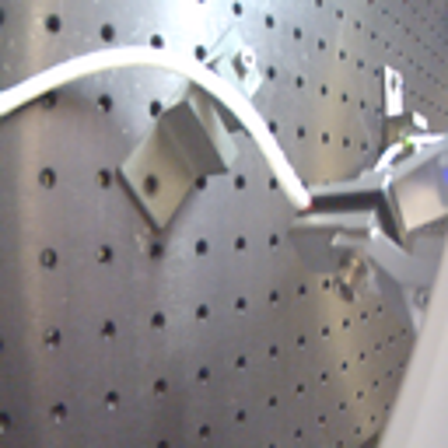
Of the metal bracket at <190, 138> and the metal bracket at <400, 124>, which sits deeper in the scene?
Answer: The metal bracket at <400, 124>.
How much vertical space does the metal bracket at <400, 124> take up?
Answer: 2.8 cm.
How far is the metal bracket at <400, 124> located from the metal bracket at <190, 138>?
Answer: 20.3 cm.
